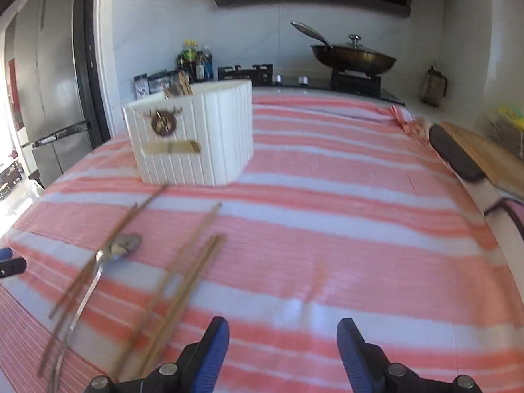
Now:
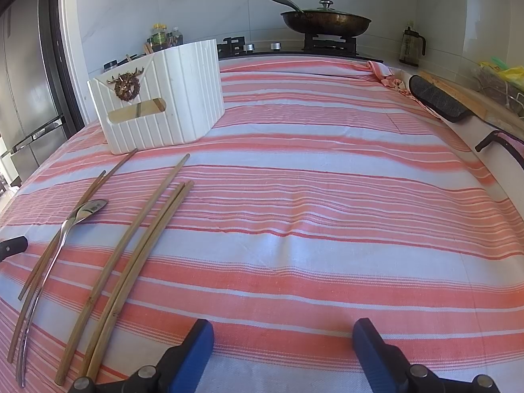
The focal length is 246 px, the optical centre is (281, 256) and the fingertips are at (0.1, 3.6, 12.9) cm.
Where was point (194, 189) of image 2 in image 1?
[227, 244]
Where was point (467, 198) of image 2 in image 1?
[468, 267]
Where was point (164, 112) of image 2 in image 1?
[198, 154]
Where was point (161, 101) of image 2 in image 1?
[197, 143]
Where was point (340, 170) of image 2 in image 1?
[359, 235]
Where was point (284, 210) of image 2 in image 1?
[307, 275]
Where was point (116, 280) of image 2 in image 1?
[156, 322]
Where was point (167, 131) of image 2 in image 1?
[200, 172]
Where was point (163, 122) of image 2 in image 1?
[197, 163]
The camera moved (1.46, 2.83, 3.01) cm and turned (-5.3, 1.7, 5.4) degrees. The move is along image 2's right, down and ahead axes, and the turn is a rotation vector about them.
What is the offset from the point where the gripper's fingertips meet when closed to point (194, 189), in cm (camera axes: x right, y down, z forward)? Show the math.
In image 1: (227, 244)
Lens distortion: too large to triangulate
Depth: about 19.5 cm
Right of the camera: about -7.4 cm
Down from the camera: about -5.6 cm
Offset = (right, down, depth) - fingertips = (-7.4, -5.6, 19.5) - (0.1, 3.6, 12.9) = (-7.5, -9.2, 6.6) cm
If I closed now, would that point be between the fingertips? no
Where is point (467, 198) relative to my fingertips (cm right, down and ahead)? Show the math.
In image 1: (468, 267)
Lens distortion: too large to triangulate
Depth: about 17.8 cm
Right of the camera: about 17.5 cm
Down from the camera: about -5.4 cm
Offset = (right, down, depth) - fingertips = (17.5, -5.4, 17.8) - (0.1, 3.6, 12.9) = (17.4, -9.0, 4.9) cm
If I closed now, would that point be between the fingertips? no
